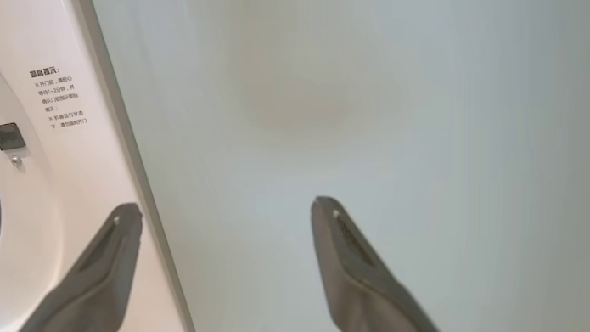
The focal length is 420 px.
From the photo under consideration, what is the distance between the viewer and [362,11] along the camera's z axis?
0.930 ft

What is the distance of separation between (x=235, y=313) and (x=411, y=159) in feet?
0.726

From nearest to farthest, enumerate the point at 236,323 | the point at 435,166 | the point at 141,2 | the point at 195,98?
the point at 141,2
the point at 195,98
the point at 435,166
the point at 236,323

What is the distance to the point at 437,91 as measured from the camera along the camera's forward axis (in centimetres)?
32.0

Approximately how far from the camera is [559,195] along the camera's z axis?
385 mm

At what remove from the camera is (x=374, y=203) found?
361 mm

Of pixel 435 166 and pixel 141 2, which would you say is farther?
pixel 435 166

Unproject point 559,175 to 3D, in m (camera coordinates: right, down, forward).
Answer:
(0.215, 0.008, 0.374)

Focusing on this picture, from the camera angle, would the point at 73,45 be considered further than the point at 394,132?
No

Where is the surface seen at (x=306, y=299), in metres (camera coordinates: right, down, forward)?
(0.009, 0.128, 0.406)

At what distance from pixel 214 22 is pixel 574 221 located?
355 millimetres

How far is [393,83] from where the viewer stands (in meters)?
0.312

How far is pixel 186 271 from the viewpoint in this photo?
37.2cm

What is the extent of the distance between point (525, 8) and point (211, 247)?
297 millimetres

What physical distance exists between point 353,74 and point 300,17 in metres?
0.056

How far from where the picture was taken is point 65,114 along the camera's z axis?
285mm

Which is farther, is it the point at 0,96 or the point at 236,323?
the point at 236,323

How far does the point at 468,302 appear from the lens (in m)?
0.434

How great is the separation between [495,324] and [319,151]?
282 millimetres

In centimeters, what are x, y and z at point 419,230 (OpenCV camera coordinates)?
(10.6, 5.6, 38.2)

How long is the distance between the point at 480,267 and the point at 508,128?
5.53 inches

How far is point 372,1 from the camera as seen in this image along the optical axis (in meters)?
0.281

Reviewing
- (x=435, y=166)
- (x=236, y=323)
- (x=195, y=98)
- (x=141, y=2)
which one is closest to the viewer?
(x=141, y=2)
